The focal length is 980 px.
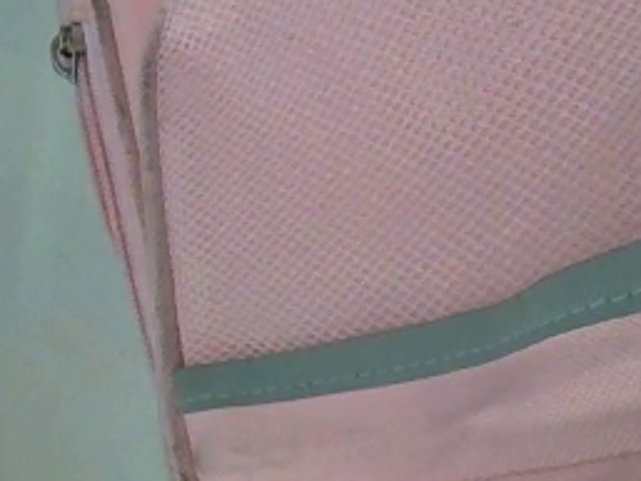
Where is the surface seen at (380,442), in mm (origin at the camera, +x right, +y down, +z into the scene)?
(9, 31, 149)

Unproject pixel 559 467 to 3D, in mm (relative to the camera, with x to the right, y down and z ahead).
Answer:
(32, 30, 126)

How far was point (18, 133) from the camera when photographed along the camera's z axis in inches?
17.17

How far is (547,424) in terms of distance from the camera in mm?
127

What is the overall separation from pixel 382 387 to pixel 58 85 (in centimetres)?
30.1

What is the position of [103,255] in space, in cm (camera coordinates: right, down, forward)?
(-8.0, 0.7, 38.3)

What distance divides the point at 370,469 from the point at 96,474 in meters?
0.25

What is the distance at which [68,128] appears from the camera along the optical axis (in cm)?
40.6

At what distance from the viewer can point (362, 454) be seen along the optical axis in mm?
152

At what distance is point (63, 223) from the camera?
40.5cm

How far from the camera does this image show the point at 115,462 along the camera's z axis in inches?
14.44

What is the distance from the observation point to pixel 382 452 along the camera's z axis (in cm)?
14.9

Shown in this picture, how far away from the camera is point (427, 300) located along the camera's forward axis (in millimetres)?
143

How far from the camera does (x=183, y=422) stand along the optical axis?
0.596ft
